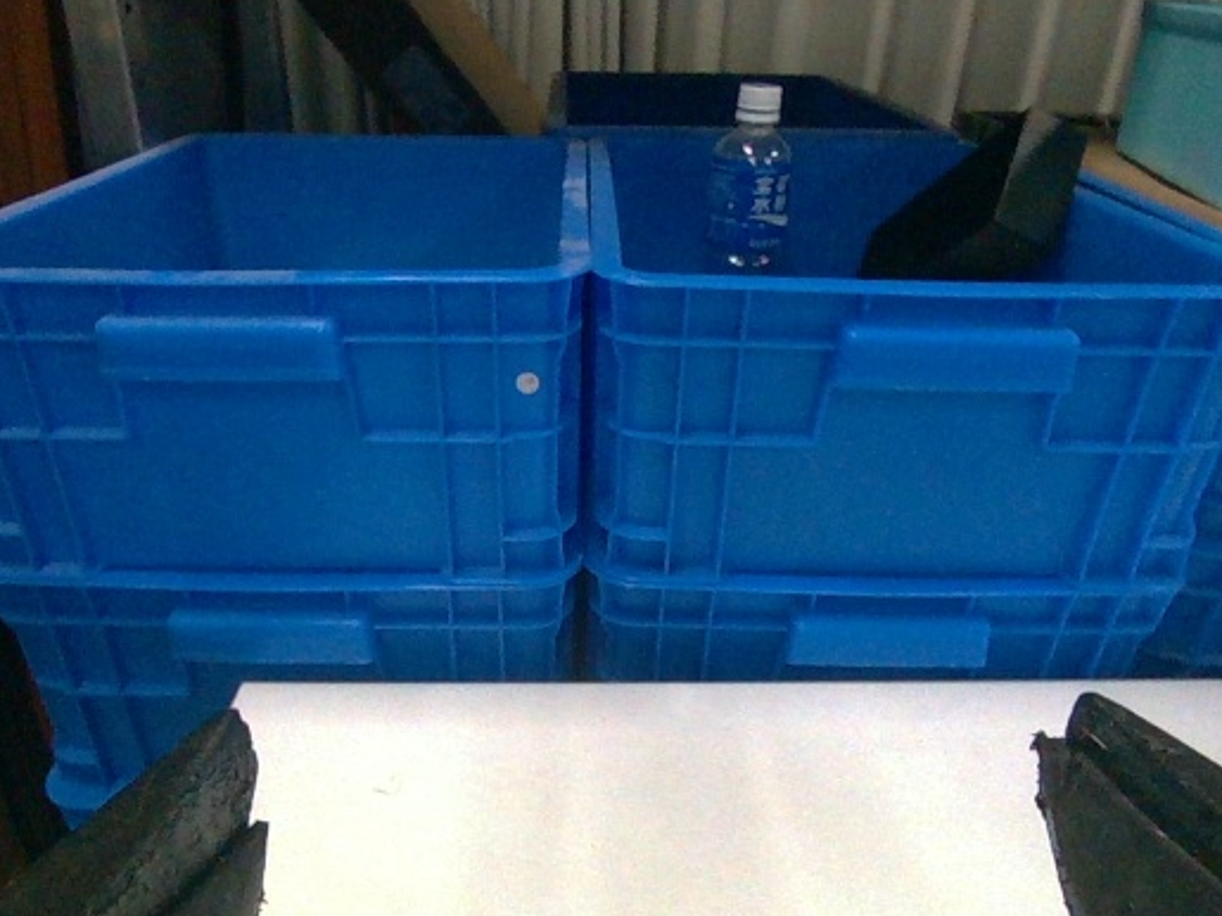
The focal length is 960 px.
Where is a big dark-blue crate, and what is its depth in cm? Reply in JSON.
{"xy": [660, 627], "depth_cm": 50.2}
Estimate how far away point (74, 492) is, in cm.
45.7
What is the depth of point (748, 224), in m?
0.71
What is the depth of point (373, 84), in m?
1.17
